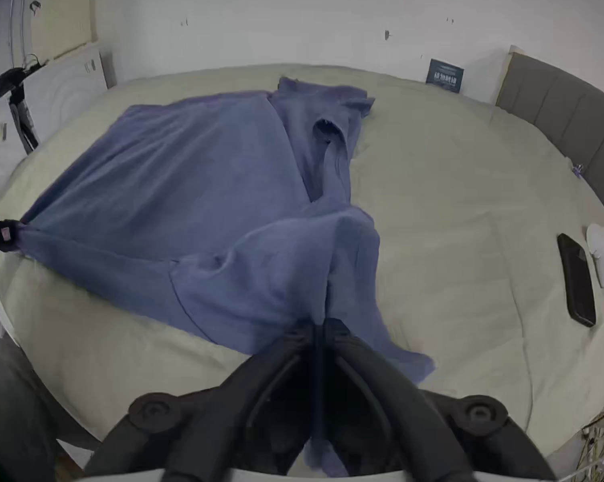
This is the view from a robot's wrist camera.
What distance is point [387, 67] from the camera at?
A. 1546 mm
B. 3146 mm
C. 759 mm
D. 6404 mm
C.

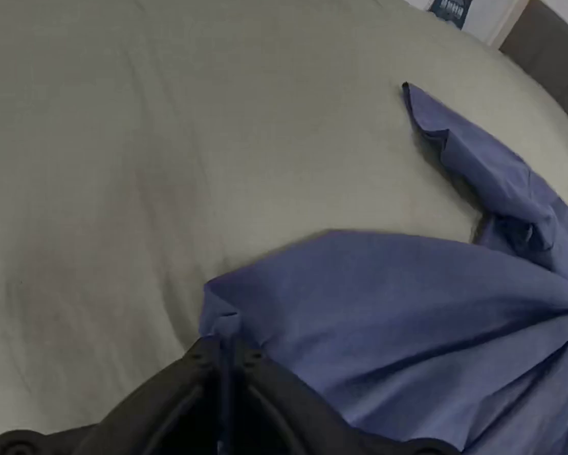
What distance is point [206, 113] from the camera at?
A. 331 mm
B. 184 mm
B.

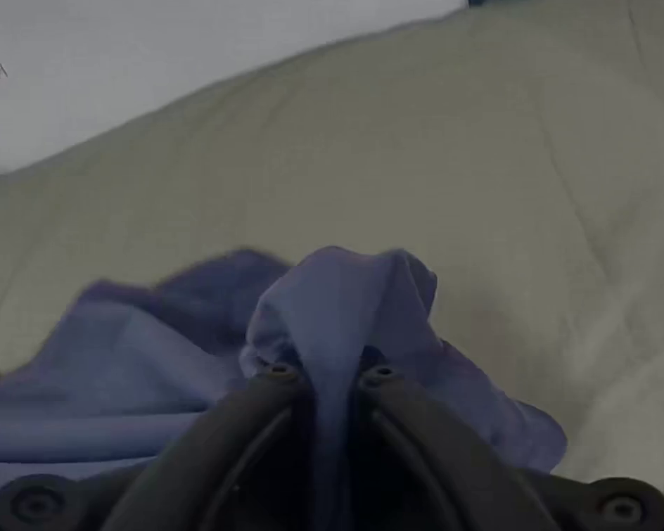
What distance is point [307, 79] from the camera at?
A. 619 mm
B. 2147 mm
C. 1153 mm
A.

